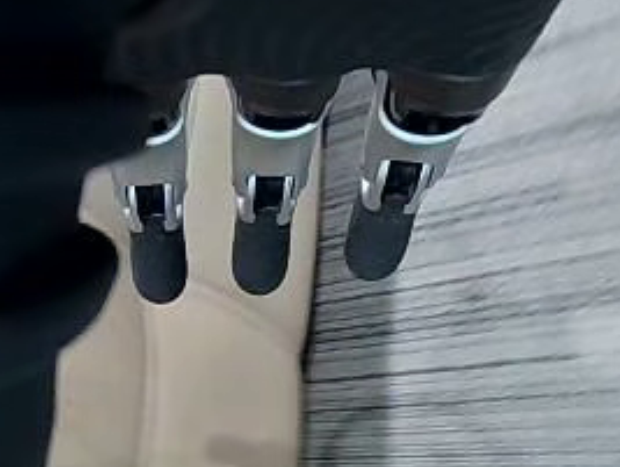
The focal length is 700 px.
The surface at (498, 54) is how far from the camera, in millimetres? 101
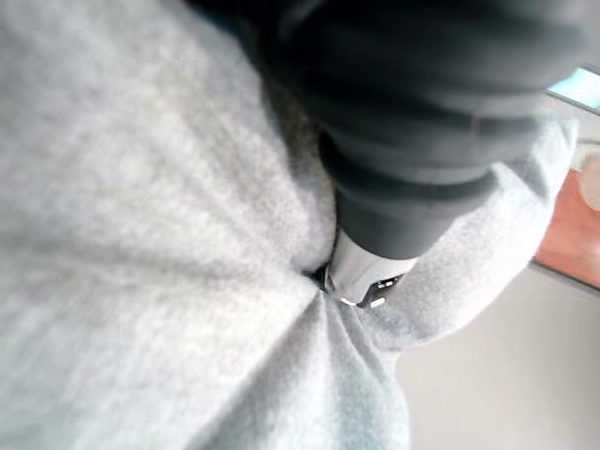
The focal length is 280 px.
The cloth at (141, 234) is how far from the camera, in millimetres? 54
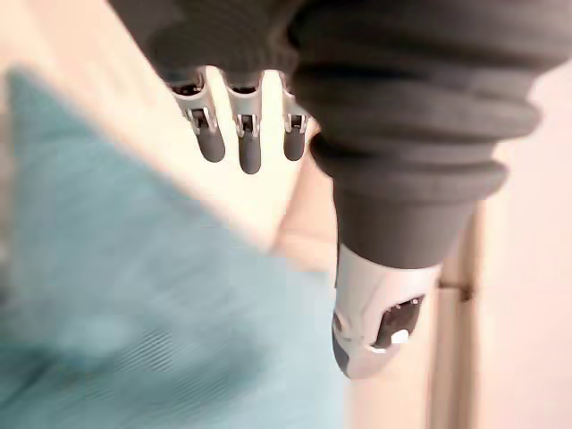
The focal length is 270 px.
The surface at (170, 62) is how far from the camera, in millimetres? 81
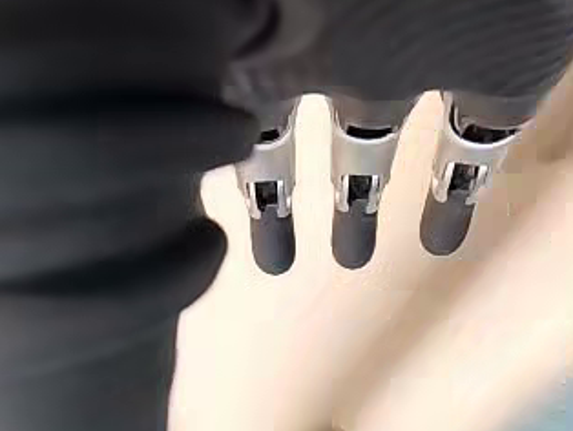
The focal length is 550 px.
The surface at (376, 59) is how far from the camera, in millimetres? 78
